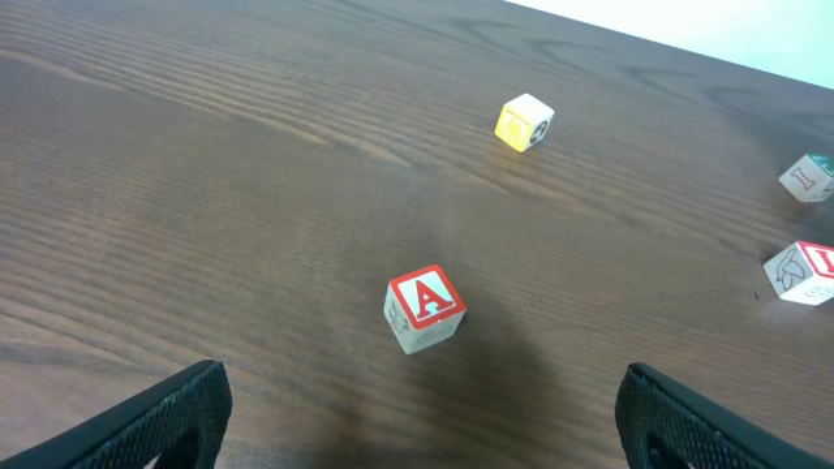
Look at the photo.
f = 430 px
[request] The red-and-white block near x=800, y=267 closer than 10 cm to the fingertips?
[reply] No.
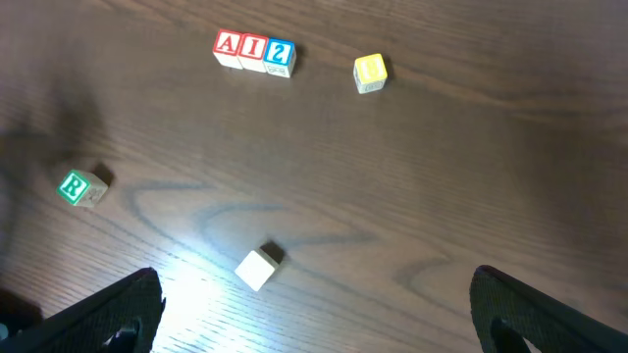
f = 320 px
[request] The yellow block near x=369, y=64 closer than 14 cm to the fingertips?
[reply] No.
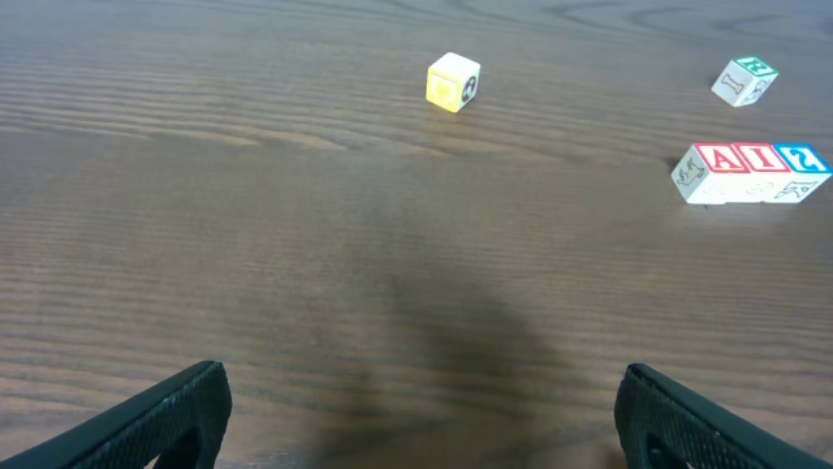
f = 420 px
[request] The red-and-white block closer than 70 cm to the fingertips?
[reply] Yes.
